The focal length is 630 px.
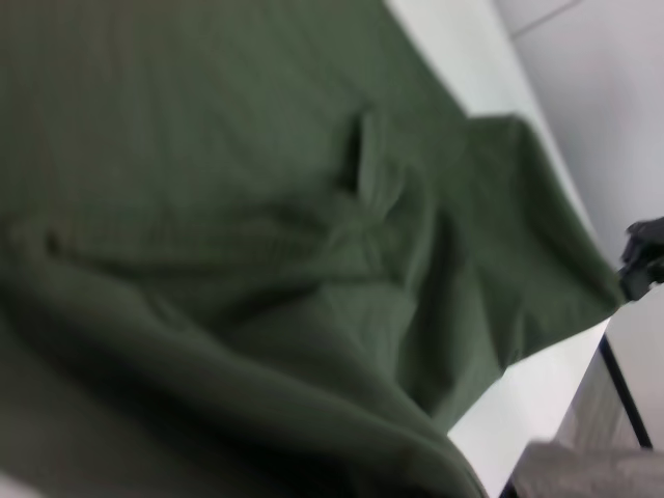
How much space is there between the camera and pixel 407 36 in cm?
61.5

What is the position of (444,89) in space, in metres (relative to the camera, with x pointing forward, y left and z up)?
(0.638, -0.120, 0.165)

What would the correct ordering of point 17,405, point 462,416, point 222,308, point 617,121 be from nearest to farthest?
point 17,405
point 222,308
point 462,416
point 617,121

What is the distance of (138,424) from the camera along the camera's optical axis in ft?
0.848

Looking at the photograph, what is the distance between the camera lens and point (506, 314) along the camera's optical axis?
0.545m

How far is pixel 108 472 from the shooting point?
0.244 meters

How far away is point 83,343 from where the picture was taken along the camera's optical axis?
0.250 m

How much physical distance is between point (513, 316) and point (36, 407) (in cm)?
41.3

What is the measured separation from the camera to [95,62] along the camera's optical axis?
12.26 inches

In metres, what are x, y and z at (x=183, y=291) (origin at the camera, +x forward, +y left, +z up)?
(0.299, 0.067, -0.018)

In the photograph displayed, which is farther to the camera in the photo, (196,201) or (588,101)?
(588,101)

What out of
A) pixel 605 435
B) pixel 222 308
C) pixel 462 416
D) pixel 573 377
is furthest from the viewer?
pixel 605 435

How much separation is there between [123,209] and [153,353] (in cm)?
7.2

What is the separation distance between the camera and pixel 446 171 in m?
0.575

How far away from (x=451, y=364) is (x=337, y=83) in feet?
0.738

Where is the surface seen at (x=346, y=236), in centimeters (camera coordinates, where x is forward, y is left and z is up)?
(41.0, -1.4, 1.1)

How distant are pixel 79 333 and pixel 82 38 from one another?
15.1 cm

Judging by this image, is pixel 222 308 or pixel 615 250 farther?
pixel 615 250

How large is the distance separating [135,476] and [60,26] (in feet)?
0.688

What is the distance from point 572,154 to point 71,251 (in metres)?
0.791

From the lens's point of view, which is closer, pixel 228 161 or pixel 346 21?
pixel 228 161

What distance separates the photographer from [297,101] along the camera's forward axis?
43.1 cm

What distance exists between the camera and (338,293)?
376 mm
